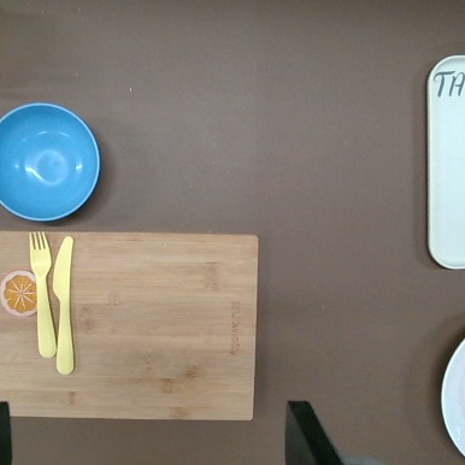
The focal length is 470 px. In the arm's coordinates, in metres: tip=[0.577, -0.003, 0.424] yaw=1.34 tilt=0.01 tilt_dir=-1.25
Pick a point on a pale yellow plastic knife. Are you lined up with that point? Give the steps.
Pale yellow plastic knife: at (60, 281)
Spot straight below the gripper: (174, 253)
Error right in the picture ≈ -0.143 m
Error up in the picture ≈ -0.033 m
Picture right, in the arm's axes = (cos(yaw), sin(yaw)) = (cos(1.34), sin(1.34)) = (0.229, 0.973)
Picture up, in the arm's axes = (-sin(yaw), cos(yaw)) = (-0.973, 0.229)
Move = error right × picture right + error up × picture up = -0.143 × (0.229, 0.973) + (-0.033) × (-0.973, 0.229) = (-0.001, -0.147) m
New position = tip + move = (0.577, -0.003) + (-0.001, -0.147) = (0.576, -0.150) m
Length of the move = √((-0.001)² + (-0.147)²) = 0.147 m
Lined up (within 0.02 m)? 0.147 ≥ 0.02, so no
